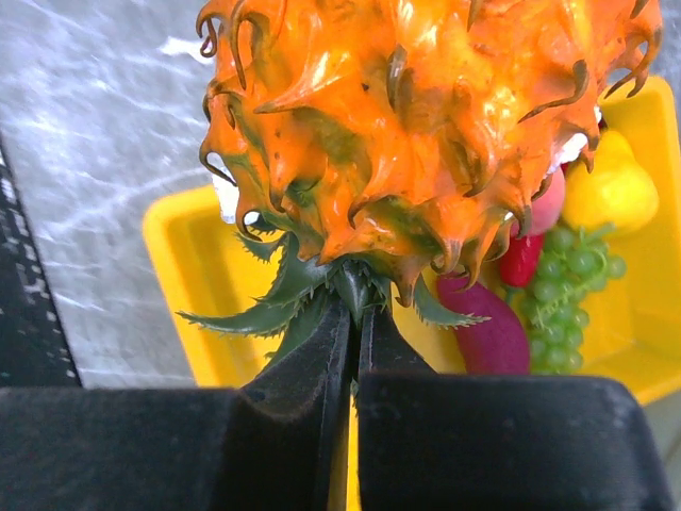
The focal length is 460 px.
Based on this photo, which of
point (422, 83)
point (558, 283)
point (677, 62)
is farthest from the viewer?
point (677, 62)

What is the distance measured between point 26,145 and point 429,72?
315 millimetres

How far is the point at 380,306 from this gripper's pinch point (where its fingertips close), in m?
0.02

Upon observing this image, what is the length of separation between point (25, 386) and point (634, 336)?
0.48 m

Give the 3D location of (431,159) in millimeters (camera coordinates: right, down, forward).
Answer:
(16, -17, 80)

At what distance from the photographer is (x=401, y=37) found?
0.237ft

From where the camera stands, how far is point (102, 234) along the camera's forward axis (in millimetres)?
318

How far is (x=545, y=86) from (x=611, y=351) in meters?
0.41

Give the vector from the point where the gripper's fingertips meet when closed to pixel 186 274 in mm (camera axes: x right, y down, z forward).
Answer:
(-98, -7, 132)

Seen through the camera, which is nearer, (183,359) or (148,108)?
(148,108)

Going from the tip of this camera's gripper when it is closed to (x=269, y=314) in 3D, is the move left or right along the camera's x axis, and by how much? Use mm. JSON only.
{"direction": "left", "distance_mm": 27}

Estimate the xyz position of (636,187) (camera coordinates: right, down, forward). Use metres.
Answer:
(0.216, -0.049, 0.317)

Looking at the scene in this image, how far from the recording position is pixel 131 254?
322 mm

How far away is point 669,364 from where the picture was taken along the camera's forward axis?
0.36 metres

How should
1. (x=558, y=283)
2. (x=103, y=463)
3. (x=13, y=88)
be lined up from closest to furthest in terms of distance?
(x=103, y=463) → (x=13, y=88) → (x=558, y=283)

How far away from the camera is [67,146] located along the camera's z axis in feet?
1.01

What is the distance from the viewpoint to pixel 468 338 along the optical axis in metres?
0.33

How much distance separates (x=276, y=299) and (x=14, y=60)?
11.09 inches

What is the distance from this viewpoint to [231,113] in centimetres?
9.7

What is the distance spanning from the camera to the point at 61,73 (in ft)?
0.99

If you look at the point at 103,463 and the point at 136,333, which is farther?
the point at 136,333

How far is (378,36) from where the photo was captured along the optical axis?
0.244ft

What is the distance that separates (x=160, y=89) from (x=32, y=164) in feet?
0.30

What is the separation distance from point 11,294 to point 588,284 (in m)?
0.40

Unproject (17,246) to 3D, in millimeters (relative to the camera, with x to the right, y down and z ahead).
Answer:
(-204, -6, 310)

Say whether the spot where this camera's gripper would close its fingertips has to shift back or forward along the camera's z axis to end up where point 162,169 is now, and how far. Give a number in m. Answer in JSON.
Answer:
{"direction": "forward", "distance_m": 0.170}
